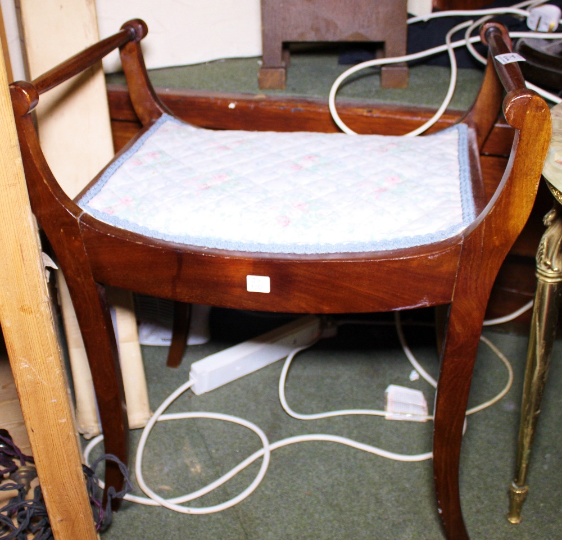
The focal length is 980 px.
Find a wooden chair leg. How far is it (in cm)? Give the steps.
Location: (103, 371)
Opposite edges: (83, 277), (117, 506)
Size in pixels = √((117 − 83)² + (506 − 277)²) = 232 px
Real size ≈ 28.4 cm
Distance = focal length × real size ÷ size in pixels = 980 × 28.4 ÷ 232 = 120.0 cm
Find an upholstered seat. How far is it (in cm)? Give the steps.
Location: (289, 190)
Opposite edges: (89, 187), (471, 190)
Size in pixels = √((471 − 89)² + (190 − 187)²) = 382 px
Real size ≈ 44.8 cm
Distance = focal length × real size ÷ size in pixels = 980 × 44.8 ÷ 382 = 114.9 cm
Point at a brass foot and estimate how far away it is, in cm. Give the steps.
Location: (516, 502)
Opposite edges: (513, 523), (519, 486)
Size in pixels = √((519 − 513)² + (523 − 486)²) = 37 px
Real size ≈ 4.8 cm
Distance = focal length × real size ÷ size in pixels = 980 × 4.8 ÷ 37 = 127.1 cm
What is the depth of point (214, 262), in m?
1.088
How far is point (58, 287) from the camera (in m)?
1.360
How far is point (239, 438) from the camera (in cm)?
141.8
